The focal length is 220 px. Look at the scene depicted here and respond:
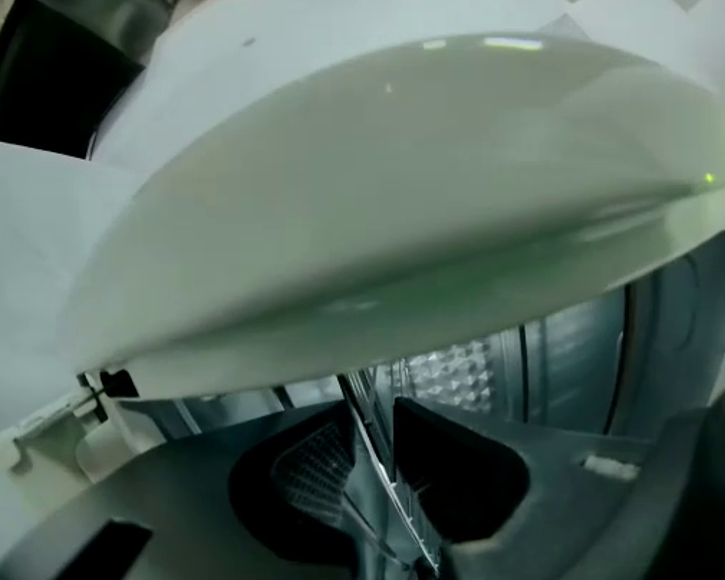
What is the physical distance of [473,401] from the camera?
11.14 inches

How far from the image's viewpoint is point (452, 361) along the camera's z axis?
0.923 ft

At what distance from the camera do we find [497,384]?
27.5 centimetres

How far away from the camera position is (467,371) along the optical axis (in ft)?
0.918

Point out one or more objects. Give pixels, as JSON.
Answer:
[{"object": "thin chrome wire rack", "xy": [385, 481]}]

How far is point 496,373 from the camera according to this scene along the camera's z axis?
0.274 meters

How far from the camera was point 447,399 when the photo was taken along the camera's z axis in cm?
28.8
